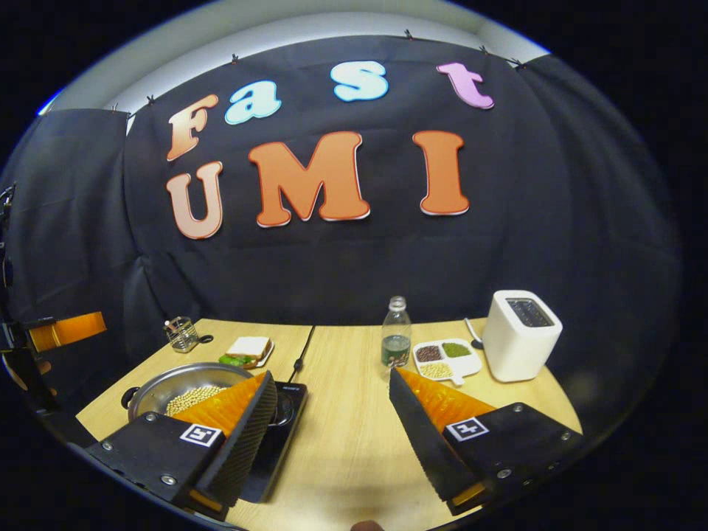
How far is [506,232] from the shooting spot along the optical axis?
2.138 ft

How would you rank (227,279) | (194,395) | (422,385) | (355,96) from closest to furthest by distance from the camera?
(422,385) → (194,395) → (355,96) → (227,279)

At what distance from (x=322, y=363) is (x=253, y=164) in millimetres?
692

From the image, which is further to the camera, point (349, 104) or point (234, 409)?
point (349, 104)

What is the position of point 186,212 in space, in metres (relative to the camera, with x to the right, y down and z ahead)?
(-0.589, -0.224, 0.666)

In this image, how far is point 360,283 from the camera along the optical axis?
29.18 inches

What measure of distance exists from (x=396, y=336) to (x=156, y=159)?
1.10m

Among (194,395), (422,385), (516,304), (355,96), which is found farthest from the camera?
(355,96)

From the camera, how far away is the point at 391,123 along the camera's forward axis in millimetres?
598

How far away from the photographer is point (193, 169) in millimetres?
639

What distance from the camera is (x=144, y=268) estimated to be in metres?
0.72

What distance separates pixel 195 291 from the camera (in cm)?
76.2

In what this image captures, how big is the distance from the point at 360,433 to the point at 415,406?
0.34 m

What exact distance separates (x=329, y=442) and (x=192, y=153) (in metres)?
1.04

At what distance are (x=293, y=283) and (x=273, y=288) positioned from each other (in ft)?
0.24

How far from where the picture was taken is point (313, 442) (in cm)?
29.6

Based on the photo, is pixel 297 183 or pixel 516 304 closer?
pixel 516 304

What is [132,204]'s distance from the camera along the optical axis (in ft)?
2.17

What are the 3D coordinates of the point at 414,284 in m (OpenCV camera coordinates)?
(0.193, 0.067, 0.737)

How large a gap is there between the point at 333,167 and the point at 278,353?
0.62 meters

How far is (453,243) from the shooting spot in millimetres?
689

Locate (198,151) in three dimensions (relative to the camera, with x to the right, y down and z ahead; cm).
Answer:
(-54.6, -48.0, 62.0)

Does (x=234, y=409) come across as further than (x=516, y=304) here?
No
